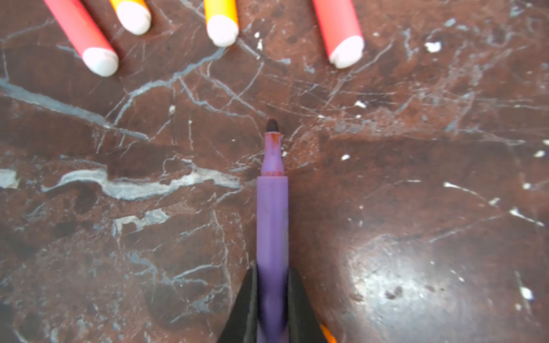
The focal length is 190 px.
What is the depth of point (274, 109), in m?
0.10
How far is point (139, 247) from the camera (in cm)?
11.1
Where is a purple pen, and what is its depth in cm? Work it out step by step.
Location: (271, 248)
Endpoints: (257, 230), (287, 230)
Size in the image = 287 − 257 = 30 px
Physical size ≈ 1.3 cm
Distance = focal length × physical size / size in the image = 190 × 1.3 / 30 = 8.2 cm
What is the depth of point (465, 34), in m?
0.09
